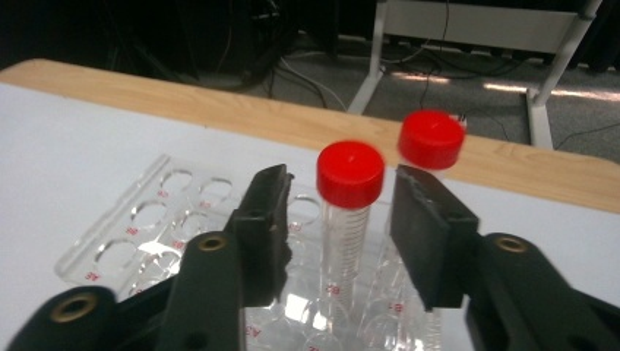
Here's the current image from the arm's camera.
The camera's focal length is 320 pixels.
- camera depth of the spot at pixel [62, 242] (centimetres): 22.9
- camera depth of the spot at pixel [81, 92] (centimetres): 42.6
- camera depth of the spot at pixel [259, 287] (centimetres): 7.7
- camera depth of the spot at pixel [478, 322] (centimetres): 6.4
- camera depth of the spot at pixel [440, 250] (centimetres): 7.0
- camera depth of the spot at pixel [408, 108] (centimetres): 145.5
